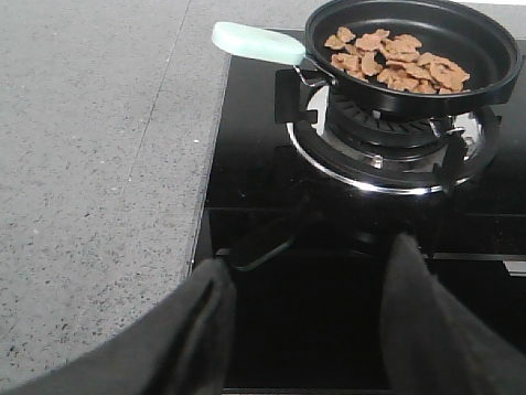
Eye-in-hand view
The longest measurement of the pale handle is around 6 cm.
Of the meat and the pale handle, the lower depth value goes to the pale handle.
